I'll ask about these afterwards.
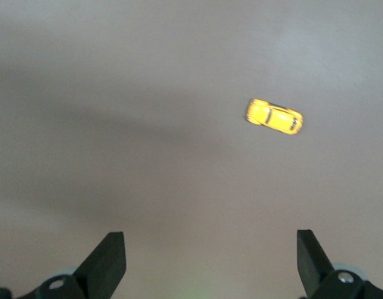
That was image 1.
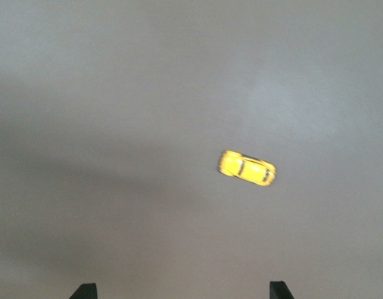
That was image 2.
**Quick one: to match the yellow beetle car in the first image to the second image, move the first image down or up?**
down

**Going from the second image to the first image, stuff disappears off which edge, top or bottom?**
top

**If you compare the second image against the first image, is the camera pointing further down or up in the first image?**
down

